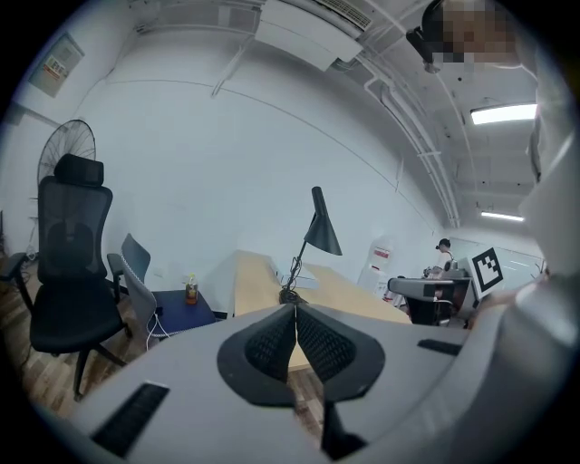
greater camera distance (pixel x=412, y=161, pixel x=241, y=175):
pixel x=412, y=161
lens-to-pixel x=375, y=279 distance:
5 ft
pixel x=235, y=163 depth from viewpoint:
3 ft
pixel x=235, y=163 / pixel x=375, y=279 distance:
7 ft
